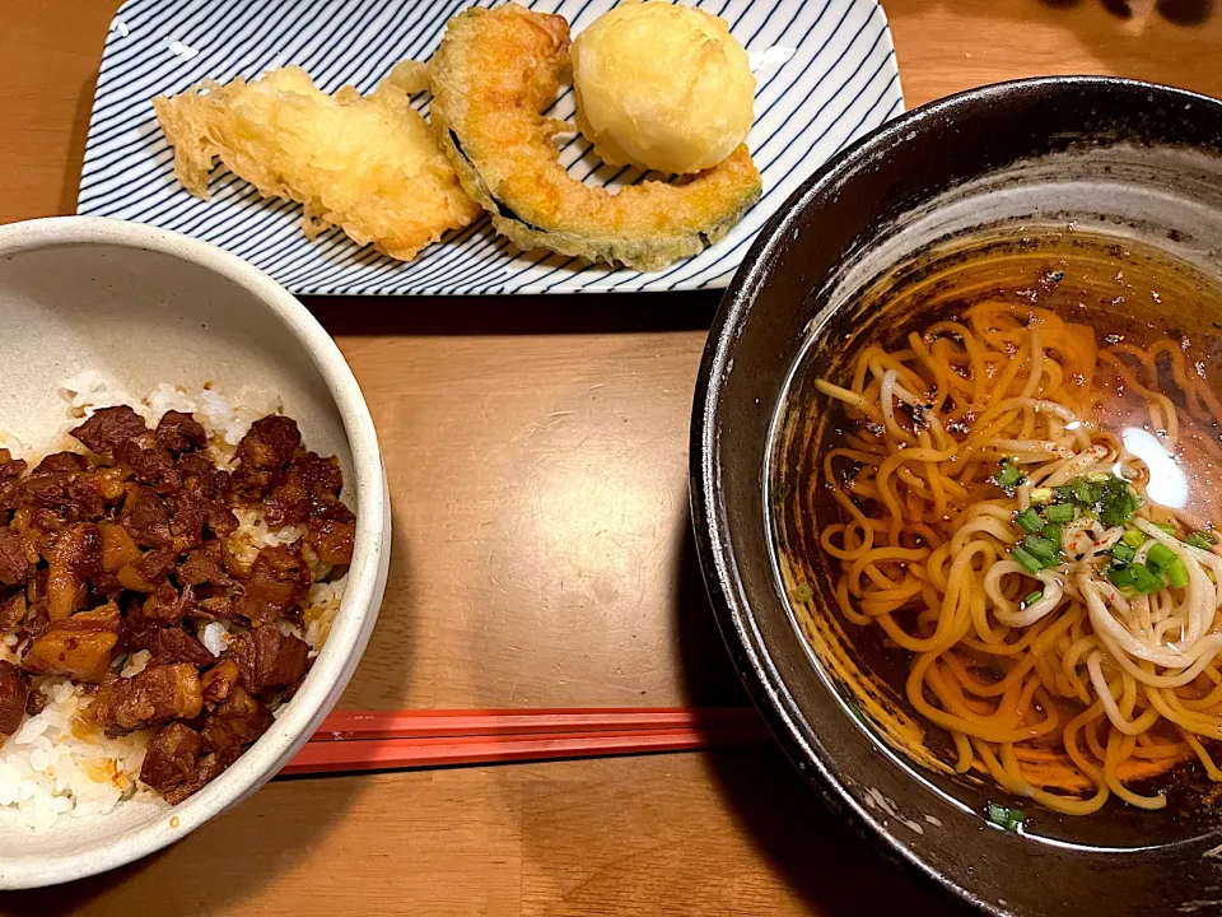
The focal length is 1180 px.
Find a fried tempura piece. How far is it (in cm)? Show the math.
Pixel: (323, 153)
Edges: (153, 102), (479, 209)
Size in the image = √((479 − 153)² + (209 − 102)²) = 343 px
Physical size ≈ 10.5 cm
Depth = focal length × physical size ÷ size in the image = 1180 × 10.5 ÷ 343 = 36.1 cm
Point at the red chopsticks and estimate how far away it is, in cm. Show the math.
Pixel: (514, 734)
Edges: (281, 772), (763, 726)
Size in the image = √((763 − 281)² + (772 − 726)²) = 484 px
Physical size ≈ 13.0 cm
Depth = focal length × physical size ÷ size in the image = 1180 × 13.0 ÷ 484 = 31.7 cm
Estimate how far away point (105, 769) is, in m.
0.29
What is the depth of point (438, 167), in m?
0.36
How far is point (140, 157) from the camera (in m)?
0.37
